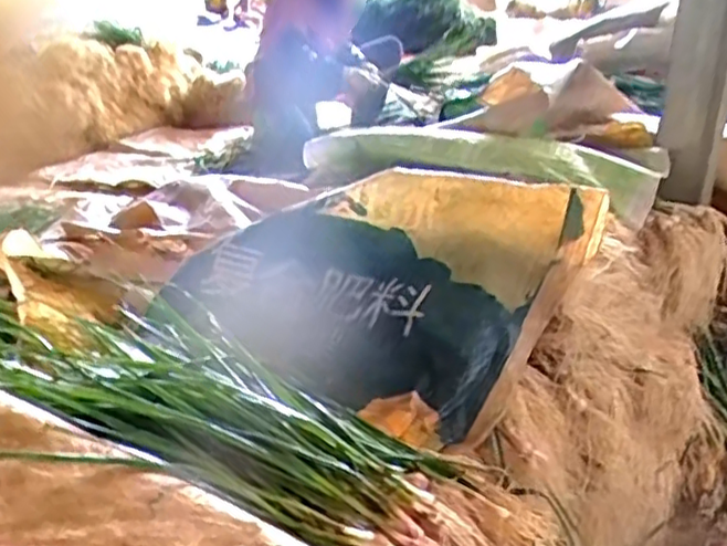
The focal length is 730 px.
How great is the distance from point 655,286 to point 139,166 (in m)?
2.113

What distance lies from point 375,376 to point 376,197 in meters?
0.219

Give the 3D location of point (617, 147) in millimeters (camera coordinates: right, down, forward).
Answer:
(407, -201, 1163)

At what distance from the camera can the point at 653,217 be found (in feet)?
3.332

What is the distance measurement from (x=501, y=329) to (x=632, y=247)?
0.867ft

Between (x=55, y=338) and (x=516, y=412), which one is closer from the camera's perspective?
(x=516, y=412)

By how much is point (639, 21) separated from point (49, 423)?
250.4 centimetres

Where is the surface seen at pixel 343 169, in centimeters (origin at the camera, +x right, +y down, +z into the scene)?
(-3.3, -16.6, 116.9)

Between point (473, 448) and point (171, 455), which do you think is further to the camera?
point (473, 448)

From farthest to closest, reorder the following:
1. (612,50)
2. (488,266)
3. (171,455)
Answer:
1. (612,50)
2. (488,266)
3. (171,455)

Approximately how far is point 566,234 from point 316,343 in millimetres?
324

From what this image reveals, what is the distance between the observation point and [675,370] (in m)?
0.935

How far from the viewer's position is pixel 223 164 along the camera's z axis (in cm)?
260.4

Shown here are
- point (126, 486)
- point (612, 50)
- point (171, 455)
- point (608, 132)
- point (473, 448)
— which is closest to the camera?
point (126, 486)

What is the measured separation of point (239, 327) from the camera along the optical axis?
0.957 meters

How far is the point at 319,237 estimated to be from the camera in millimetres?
911

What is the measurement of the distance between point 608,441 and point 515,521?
304 millimetres

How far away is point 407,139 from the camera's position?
1.086 metres

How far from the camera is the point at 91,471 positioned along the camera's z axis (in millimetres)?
532

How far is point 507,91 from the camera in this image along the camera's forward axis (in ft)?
3.735

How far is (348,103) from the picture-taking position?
2.600 meters

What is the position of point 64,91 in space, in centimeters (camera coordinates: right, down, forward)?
(-110.9, -67.4, 269.0)
